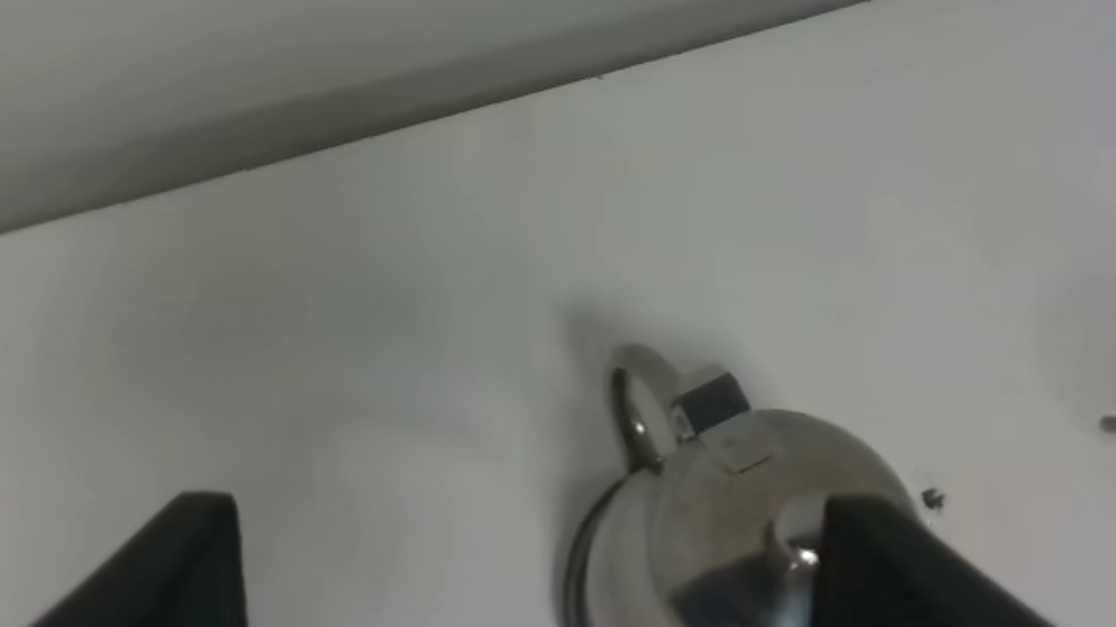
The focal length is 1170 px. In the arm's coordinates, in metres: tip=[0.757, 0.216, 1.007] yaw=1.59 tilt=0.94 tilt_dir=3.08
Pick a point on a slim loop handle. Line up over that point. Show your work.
Slim loop handle: at (635, 412)
Going straight down, the gripper lands: below the picture
Error right in the picture ≈ 0.067 m
Error up in the picture ≈ 0.114 m
Picture right, in the arm's axes = (cos(yaw), sin(yaw)) = (cos(1.59), sin(1.59)) = (-0.019, 1.000)
Picture up, in the arm's axes = (-sin(yaw), cos(yaw)) = (-1.000, -0.019)
Move = error right * picture right + error up * picture up = 0.067 * (-0.019, 1.000) + 0.114 * (-1.000, -0.019) = (-0.115, 0.065) m
New position = tip + move = (0.757, 0.216) + (-0.115, 0.065) = (0.642, 0.281) m
Length of the move = sqrt((-0.115)^2 + 0.065^2) = 0.132 m
Lined up before moving (within 0.02 m)? 0.132 >= 0.02, so no
